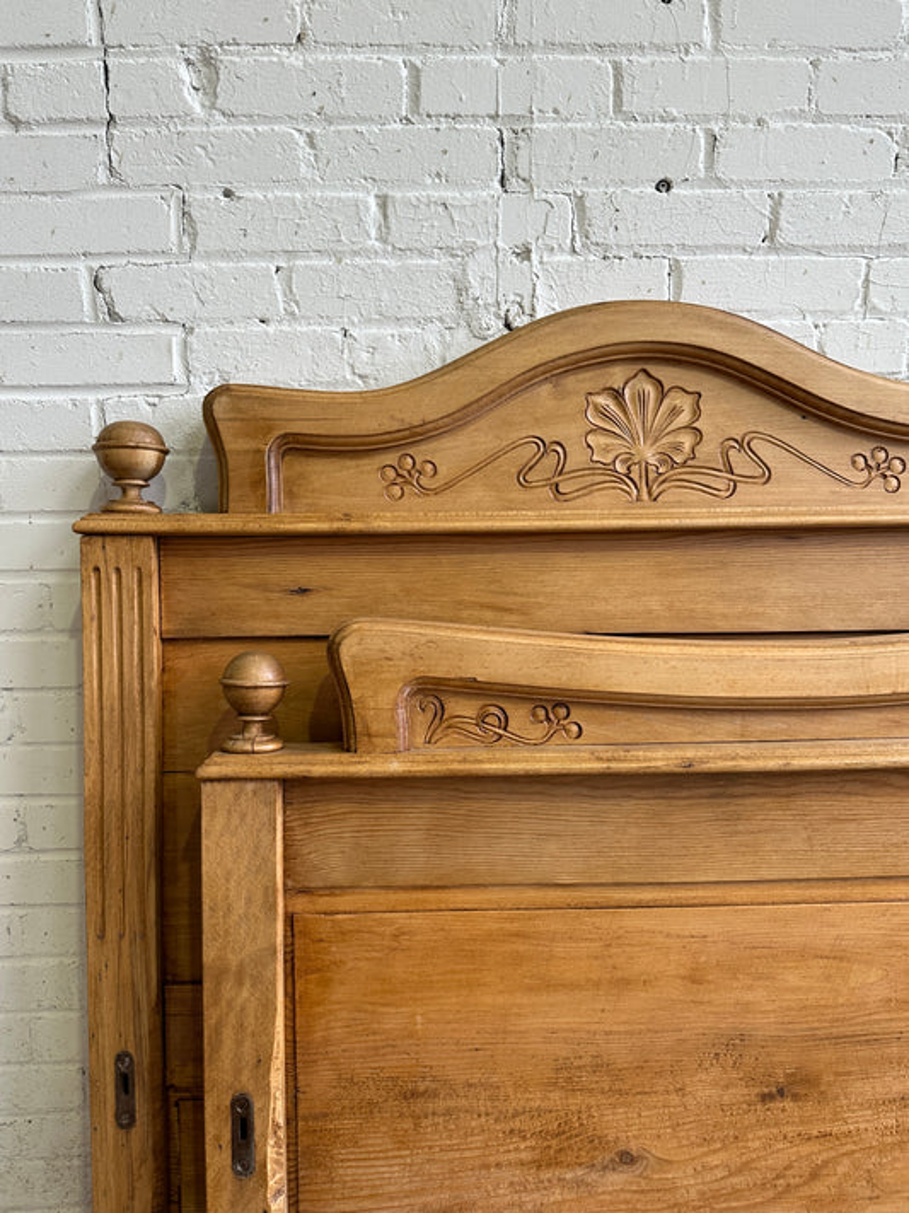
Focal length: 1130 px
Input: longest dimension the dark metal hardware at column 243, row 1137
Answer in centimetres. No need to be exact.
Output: The span of the dark metal hardware at column 243, row 1137 along its longest direction is 8 cm.
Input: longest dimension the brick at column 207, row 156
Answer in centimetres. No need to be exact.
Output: The span of the brick at column 207, row 156 along its longest direction is 20 cm.
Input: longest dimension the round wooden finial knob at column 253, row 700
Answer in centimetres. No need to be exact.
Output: The span of the round wooden finial knob at column 253, row 700 along its longest direction is 9 cm.
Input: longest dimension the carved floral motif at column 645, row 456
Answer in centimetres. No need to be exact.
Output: The span of the carved floral motif at column 645, row 456 along its longest direction is 55 cm.
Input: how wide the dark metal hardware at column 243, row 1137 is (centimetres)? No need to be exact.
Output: The dark metal hardware at column 243, row 1137 is approximately 2 cm in width.
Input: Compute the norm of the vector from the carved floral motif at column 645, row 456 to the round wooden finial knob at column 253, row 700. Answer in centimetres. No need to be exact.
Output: The round wooden finial knob at column 253, row 700 lies at a distance from the carved floral motif at column 645, row 456 of about 48 cm.
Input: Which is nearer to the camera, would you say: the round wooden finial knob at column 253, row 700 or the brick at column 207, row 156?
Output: Weighing the round wooden finial knob at column 253, row 700 against the brick at column 207, row 156 for camera distance, the nearer is the round wooden finial knob.
